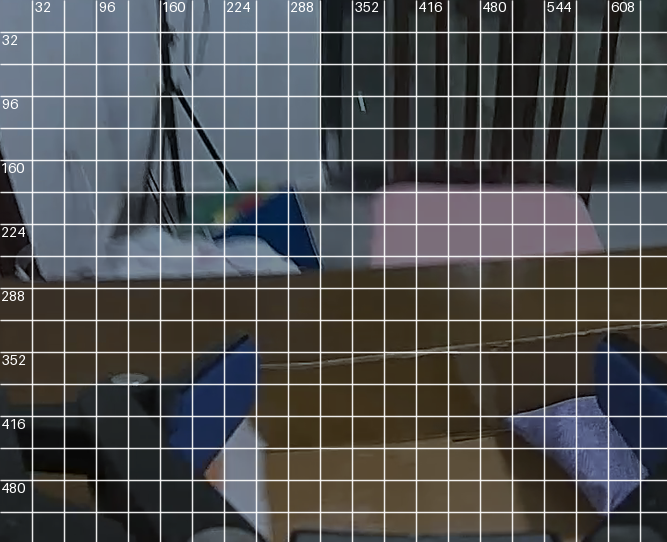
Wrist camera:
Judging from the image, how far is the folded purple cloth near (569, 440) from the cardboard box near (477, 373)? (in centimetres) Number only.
6.6
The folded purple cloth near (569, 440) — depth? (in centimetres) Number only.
35.7
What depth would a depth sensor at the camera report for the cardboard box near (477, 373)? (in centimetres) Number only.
39.0
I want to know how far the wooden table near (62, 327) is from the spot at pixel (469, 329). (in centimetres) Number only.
30.3
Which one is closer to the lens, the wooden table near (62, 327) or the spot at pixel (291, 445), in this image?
spot at pixel (291, 445)
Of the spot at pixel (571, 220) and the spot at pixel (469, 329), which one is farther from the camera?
spot at pixel (571, 220)
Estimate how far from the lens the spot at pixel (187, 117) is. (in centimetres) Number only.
172.5
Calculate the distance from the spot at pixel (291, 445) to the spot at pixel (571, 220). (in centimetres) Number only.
79.8
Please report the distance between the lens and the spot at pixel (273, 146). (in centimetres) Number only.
188.2
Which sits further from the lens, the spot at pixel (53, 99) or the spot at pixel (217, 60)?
spot at pixel (217, 60)
